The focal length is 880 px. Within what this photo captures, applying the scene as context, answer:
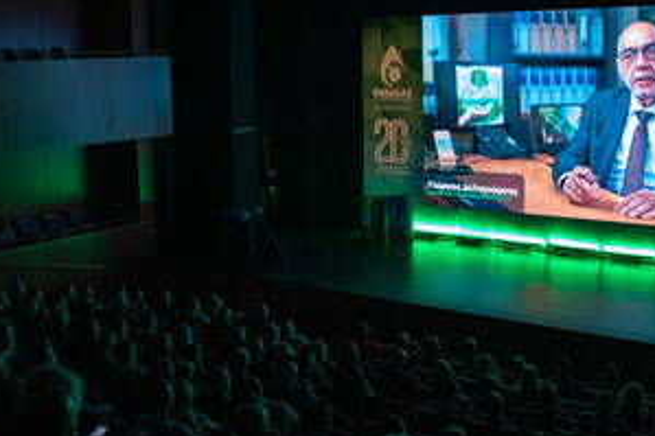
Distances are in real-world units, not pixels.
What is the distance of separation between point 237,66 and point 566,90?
4389mm

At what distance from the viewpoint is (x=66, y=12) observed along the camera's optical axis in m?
12.1

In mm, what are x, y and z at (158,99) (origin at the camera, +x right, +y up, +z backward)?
(-2381, 1664, -12236)

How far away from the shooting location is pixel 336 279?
10.6 meters

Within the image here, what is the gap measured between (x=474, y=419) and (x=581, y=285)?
5.01 m

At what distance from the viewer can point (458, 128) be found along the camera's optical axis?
1217cm

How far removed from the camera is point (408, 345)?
7.75m

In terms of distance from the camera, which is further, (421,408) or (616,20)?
(616,20)

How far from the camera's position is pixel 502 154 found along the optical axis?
466 inches

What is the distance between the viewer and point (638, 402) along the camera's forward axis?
19.1 ft

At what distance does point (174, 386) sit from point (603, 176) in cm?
808

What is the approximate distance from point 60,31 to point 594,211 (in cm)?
753

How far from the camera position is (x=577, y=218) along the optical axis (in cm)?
1131

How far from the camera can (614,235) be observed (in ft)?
37.4

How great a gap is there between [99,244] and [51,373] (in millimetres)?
9113

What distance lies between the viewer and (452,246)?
485 inches

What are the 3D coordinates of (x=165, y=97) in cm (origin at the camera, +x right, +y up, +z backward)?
(-230, 171, -1232)

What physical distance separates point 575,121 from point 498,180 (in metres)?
1.30

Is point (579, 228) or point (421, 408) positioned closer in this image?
point (421, 408)

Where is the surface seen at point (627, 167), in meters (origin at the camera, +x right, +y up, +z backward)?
(3.59, 0.61, -10.84)

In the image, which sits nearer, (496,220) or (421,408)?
(421,408)
